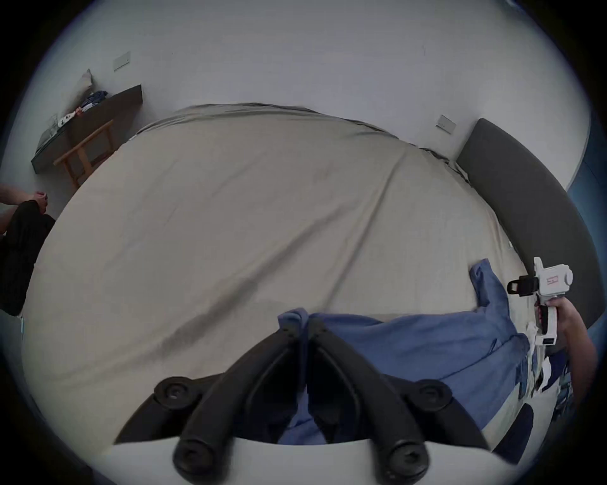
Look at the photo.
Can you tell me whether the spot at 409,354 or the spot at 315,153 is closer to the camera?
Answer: the spot at 409,354
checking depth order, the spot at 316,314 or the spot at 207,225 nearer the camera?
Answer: the spot at 316,314
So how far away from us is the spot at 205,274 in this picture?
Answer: 8.5 in
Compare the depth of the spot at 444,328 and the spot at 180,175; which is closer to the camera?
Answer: the spot at 444,328
